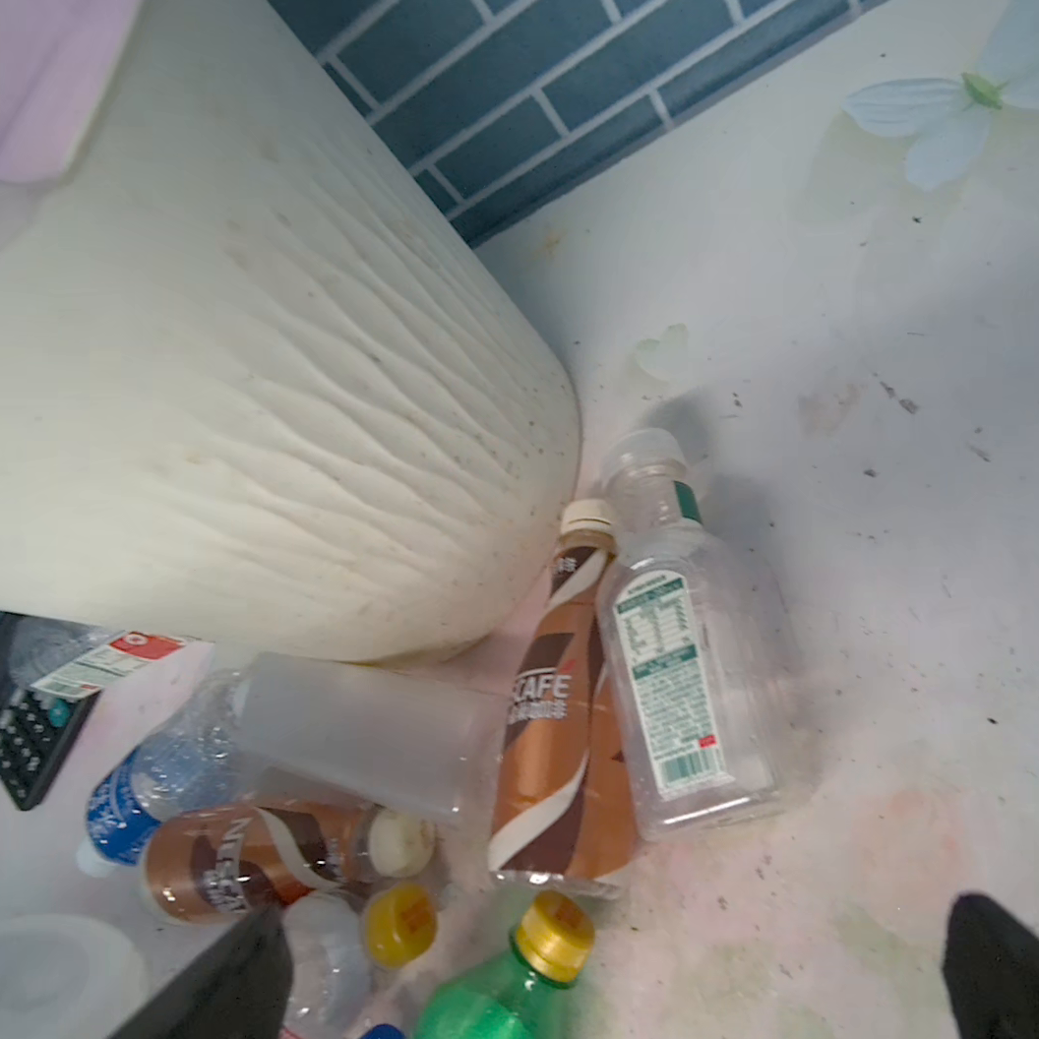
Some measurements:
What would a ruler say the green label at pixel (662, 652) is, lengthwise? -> 7.8 cm
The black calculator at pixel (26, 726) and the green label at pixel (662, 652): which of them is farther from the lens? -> The black calculator
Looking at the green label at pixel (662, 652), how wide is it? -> 2.8 cm
